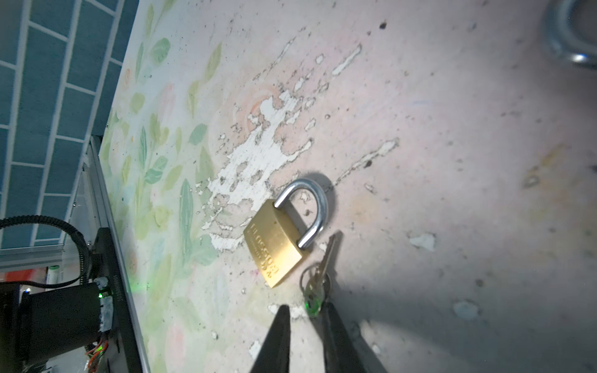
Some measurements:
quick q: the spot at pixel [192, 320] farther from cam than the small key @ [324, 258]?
yes
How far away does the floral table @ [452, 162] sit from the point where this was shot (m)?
0.074m
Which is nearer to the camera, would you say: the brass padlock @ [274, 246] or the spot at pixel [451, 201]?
the spot at pixel [451, 201]
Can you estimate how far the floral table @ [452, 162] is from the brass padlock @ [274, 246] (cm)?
8.1cm
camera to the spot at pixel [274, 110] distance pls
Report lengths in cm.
12.6cm
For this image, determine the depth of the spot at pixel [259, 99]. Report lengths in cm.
13.3cm
